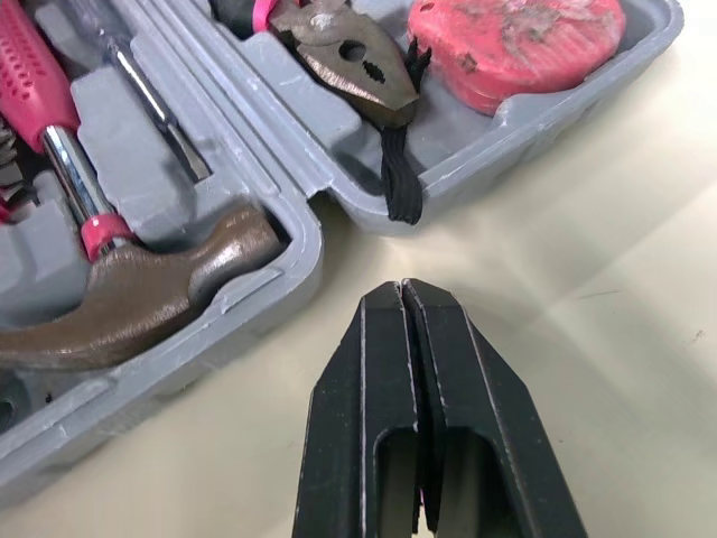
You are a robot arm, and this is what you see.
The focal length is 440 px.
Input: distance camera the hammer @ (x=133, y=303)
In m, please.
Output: 0.104
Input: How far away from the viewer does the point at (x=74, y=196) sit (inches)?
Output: 4.8
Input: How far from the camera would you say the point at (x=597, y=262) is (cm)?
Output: 11.7
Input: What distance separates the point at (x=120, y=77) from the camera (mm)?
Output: 138
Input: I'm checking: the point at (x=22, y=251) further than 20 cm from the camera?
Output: No.
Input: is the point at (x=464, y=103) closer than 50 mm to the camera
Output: No.
